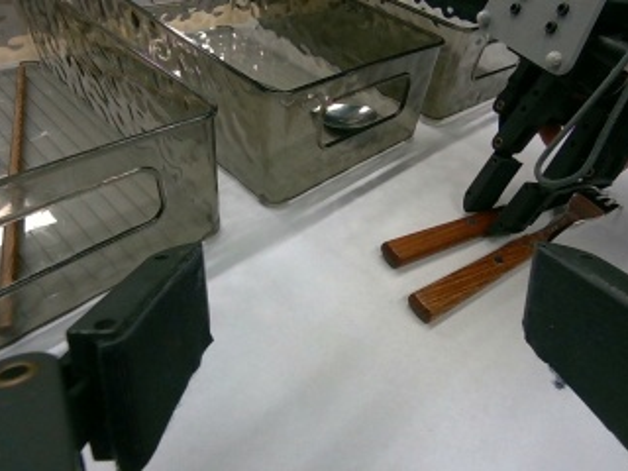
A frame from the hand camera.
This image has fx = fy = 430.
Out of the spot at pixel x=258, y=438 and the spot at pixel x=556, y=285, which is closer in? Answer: The spot at pixel x=556, y=285, it seems.
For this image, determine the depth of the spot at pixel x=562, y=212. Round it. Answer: 11 inches from the camera.
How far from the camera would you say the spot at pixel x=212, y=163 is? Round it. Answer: 8 inches.
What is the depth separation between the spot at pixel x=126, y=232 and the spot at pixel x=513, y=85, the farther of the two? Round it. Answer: The spot at pixel x=513, y=85 is 2 inches farther back.
